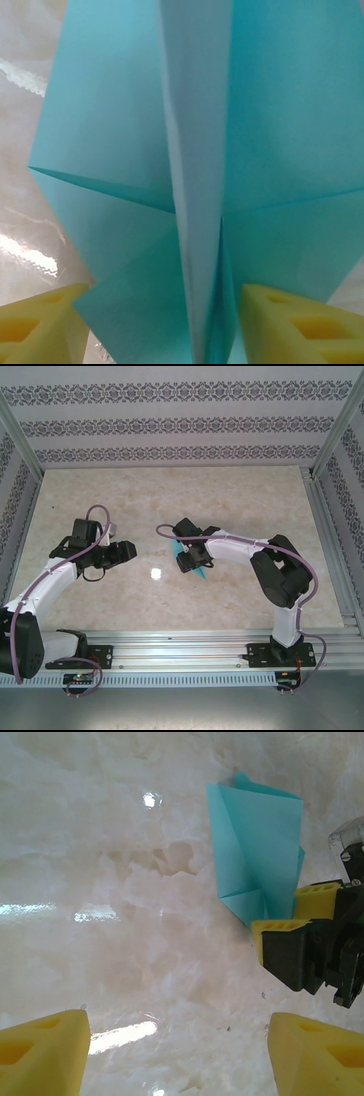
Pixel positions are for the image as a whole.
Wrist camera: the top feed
Your fingertips get to the cyan paper at column 110, row 152 if you move the hand 1.6 centimeters to the left, 4.2 centimeters up and 1.6 centimeters forward.
